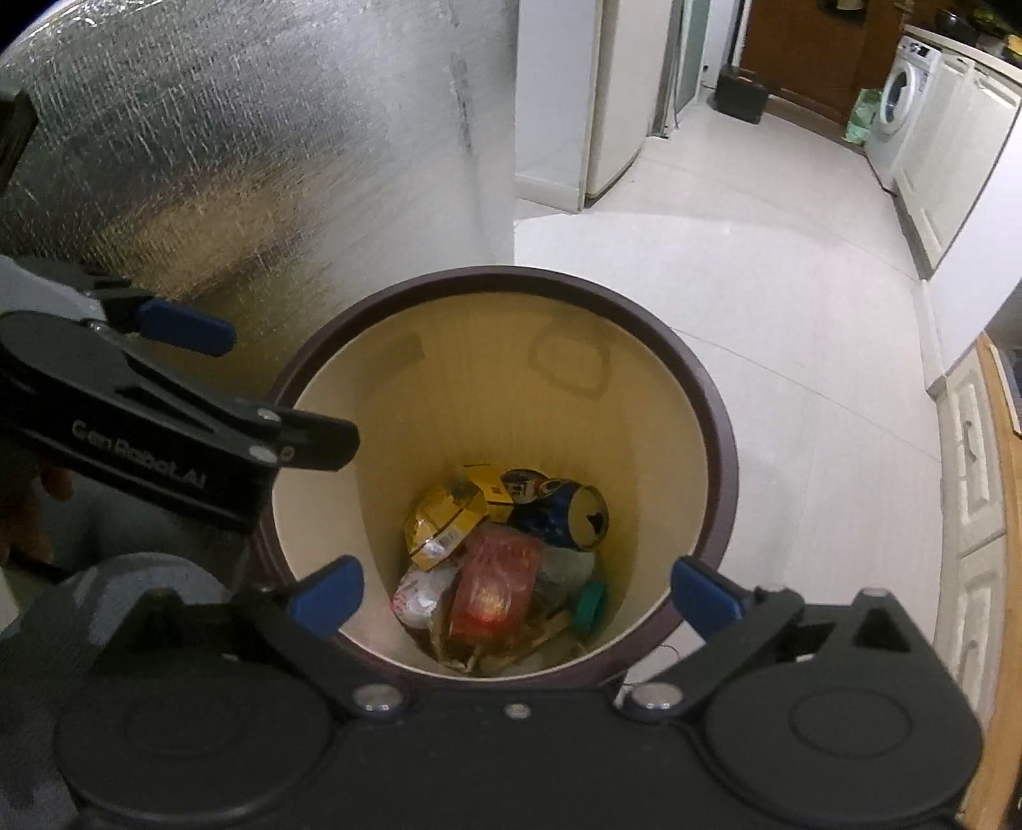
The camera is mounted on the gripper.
Q1. Edge to edge, how wide is the crushed blue can at pixel (569, 514)? No need to be exact.
A1. 7 cm

